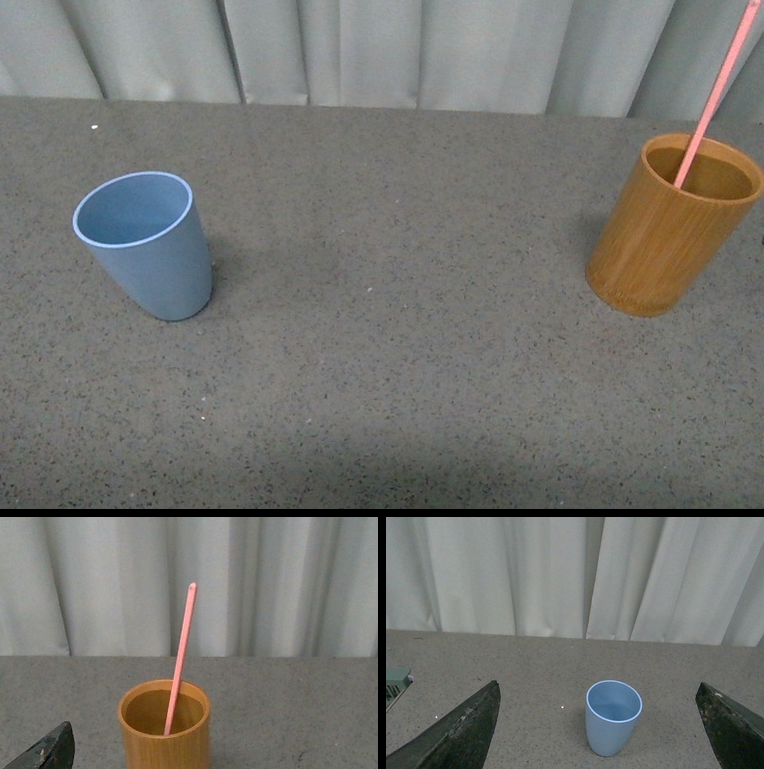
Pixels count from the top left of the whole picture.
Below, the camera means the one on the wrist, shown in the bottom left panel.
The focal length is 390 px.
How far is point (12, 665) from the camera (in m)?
0.631
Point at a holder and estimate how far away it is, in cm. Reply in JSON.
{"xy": [167, 755], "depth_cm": 32.4}
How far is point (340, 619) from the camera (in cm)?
67.0
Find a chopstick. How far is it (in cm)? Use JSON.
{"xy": [180, 657], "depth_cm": 36.9}
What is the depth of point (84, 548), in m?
0.586
